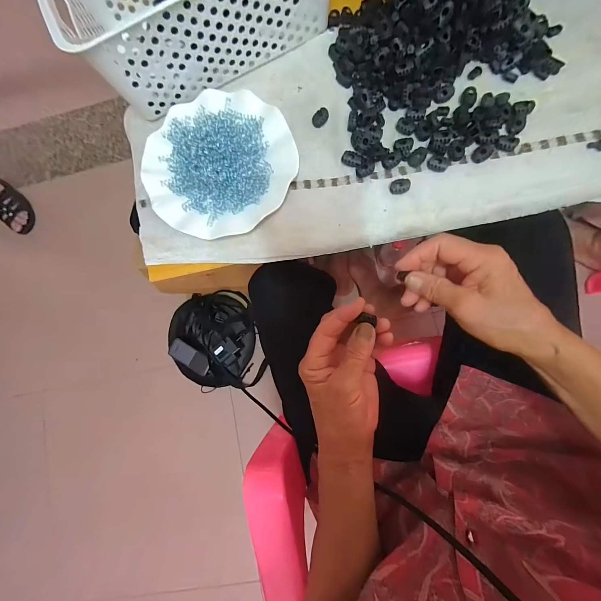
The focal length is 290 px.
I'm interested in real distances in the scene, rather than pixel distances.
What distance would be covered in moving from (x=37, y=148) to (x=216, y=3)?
111.5 centimetres

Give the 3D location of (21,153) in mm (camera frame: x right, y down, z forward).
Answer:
(-979, -516, 1027)

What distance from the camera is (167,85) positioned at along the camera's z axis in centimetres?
34.8

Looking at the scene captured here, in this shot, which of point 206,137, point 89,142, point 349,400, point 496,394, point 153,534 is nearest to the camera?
point 349,400

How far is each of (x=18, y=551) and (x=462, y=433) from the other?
1.582m

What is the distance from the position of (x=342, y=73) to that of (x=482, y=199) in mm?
227

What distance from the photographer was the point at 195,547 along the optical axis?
135.6 centimetres

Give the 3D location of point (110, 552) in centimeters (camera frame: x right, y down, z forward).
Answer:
(-79.3, 105.1, 121.8)

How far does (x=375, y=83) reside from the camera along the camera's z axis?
0.350 m

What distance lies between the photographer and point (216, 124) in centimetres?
34.1

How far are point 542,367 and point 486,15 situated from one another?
374mm

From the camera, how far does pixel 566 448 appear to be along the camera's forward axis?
0.330 metres

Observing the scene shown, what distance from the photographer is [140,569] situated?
1.250m

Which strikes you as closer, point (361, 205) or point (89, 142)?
point (361, 205)

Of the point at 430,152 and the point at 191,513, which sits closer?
the point at 430,152

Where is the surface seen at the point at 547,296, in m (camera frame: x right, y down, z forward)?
(0.319, -0.005, 0.378)

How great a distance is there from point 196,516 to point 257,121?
1702 mm

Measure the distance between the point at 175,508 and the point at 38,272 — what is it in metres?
1.256

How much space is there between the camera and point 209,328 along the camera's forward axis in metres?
0.843

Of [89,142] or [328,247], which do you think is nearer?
[328,247]

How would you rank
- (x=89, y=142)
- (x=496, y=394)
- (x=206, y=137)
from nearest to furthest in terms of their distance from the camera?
(x=206, y=137)
(x=496, y=394)
(x=89, y=142)

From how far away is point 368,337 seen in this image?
25.7cm

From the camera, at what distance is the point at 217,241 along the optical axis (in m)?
0.352
